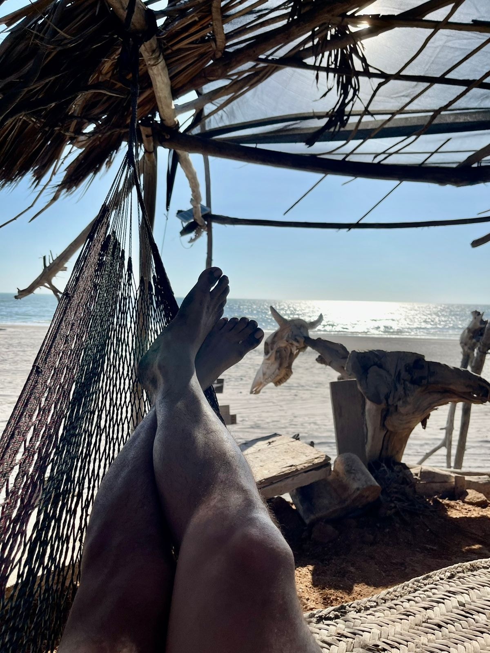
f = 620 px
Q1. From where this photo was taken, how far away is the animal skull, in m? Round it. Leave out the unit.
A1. 3.1

